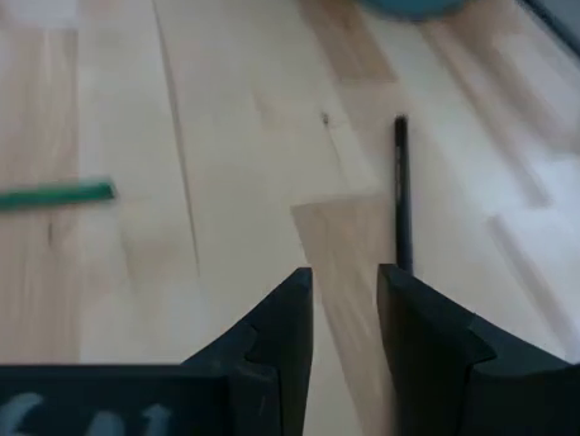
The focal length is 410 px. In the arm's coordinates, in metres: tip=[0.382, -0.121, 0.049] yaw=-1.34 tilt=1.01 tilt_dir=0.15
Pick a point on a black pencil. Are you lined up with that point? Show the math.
Black pencil: pixel (402, 195)
Going straight down, the gripper lands at: (313, 353)
Gap right in the picture ~ 0.042 m
Gap up in the picture ~ 0.074 m
Picture right, in the arm's axes = (cos(yaw), sin(yaw)) = (cos(-1.34), sin(-1.34)) = (0.229, -0.973)
Picture up, in the arm's axes = (-sin(yaw), cos(yaw)) = (0.973, 0.229)
Move = gap right * picture right + gap up * picture up = 0.042 * (0.229, -0.973) + 0.074 * (0.973, 0.229) = (0.082, -0.024) m
New position = tip + move = (0.382, -0.121) + (0.082, -0.024) = (0.464, -0.145) m
Length of the move = sqrt(0.082**2 + (-0.024)**2) = 0.085 m
Lined up (within 0.02 m)? 0.085 >= 0.02, so no
